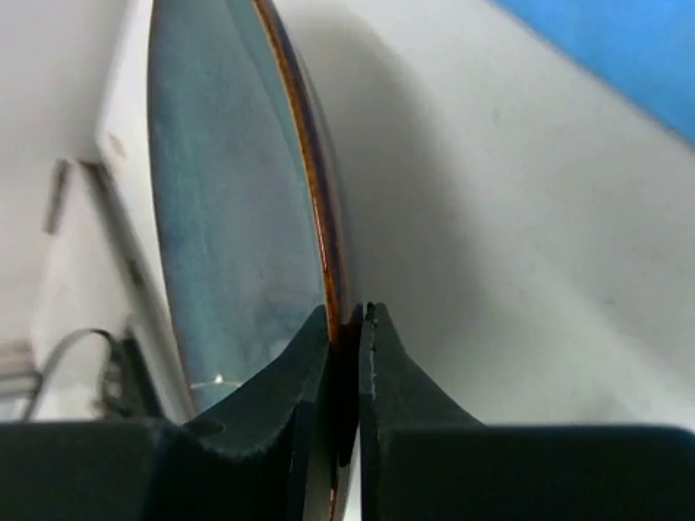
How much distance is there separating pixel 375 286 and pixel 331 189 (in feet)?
0.399

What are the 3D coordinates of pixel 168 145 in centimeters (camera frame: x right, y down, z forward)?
(-8.2, -5.3, 26.8)

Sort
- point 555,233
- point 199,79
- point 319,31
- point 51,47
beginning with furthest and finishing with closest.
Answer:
point 51,47
point 319,31
point 199,79
point 555,233

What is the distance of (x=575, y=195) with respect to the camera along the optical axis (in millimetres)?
167

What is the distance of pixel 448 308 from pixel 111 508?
18.4 centimetres

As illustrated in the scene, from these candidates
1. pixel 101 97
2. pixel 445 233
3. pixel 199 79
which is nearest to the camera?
pixel 445 233

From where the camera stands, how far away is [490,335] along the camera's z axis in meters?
0.195

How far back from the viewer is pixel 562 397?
0.175 metres

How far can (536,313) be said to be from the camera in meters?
0.180

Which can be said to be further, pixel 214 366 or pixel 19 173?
pixel 19 173

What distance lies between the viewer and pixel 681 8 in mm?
140

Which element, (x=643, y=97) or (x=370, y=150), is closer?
(x=643, y=97)

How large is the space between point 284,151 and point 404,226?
0.181 ft

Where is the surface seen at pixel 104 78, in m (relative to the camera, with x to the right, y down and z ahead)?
(-0.206, -0.155, 0.492)

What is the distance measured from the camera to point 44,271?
24.78 inches

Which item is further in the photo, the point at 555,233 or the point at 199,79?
the point at 199,79

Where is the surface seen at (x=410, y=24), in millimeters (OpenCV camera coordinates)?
(24, -90, 216)

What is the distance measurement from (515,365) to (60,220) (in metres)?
0.512

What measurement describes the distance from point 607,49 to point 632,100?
0.017 m

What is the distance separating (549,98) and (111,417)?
39.3 cm

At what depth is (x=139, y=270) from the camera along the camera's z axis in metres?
0.443

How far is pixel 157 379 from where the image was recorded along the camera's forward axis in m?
0.400

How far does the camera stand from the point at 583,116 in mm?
164
